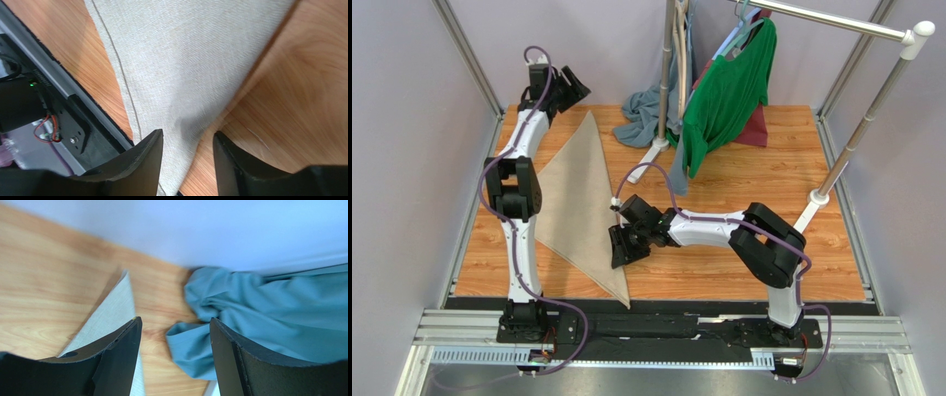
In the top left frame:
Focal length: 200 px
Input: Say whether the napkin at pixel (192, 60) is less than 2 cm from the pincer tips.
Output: no
